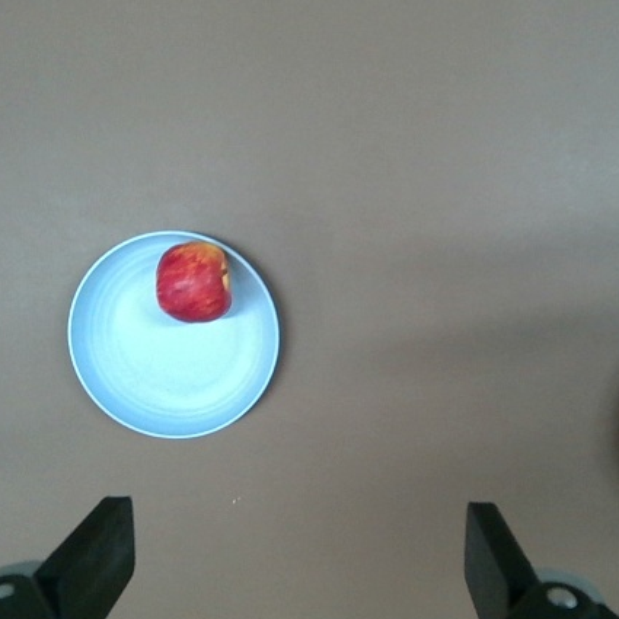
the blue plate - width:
199mm
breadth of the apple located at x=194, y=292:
64mm
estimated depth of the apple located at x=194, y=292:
500mm
